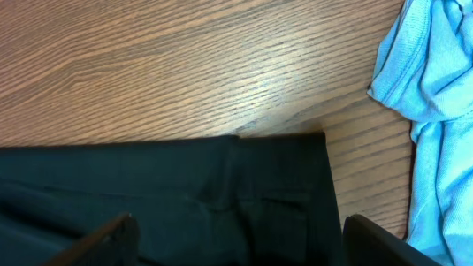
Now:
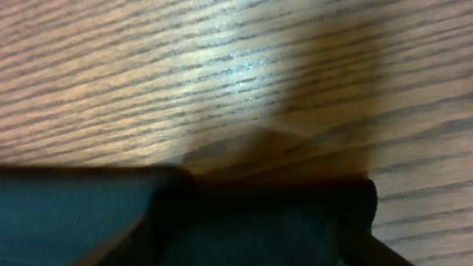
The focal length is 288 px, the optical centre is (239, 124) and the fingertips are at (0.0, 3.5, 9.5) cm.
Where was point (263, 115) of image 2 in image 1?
[272, 106]
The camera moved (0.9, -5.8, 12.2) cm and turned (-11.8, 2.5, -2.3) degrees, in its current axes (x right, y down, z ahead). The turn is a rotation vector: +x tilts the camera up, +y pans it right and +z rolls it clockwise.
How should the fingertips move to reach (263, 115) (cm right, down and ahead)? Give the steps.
In image 1: (272, 106)
Lens distortion: small
Without the rotation = (272, 106) rotated by (11.8, -2.5, 2.3) degrees = (262, 46)
Parallax in y = 46 − 115 = -69 px
Pixels from centre = 46 − 124 = -78 px
Depth = (focal length × move down − pixels from centre × move ahead) ÷ parallax = (288 × (-5.8) − (-78) × 12.2) ÷ (-69) = (-1670.4 − (-951.6)) ÷ (-69) = -718.8 ÷ (-69) = 10.4 cm
Right of the camera = (x − centre x) × depth ÷ focal length = (263 − 239) × 10.4 ÷ 288 = 0.9 cm
Down from the camera = (y − centre y) × depth ÷ focal length = (115 − 124) × 10.4 ÷ 288 = -0.3 cm
Offset = (right, down, depth) − fingertips = (0.9, -0.3, 10.4) − (0.0, 3.5, 9.5) = (0.9, -3.8, 0.9) cm
Is that point where the fingertips would close? no
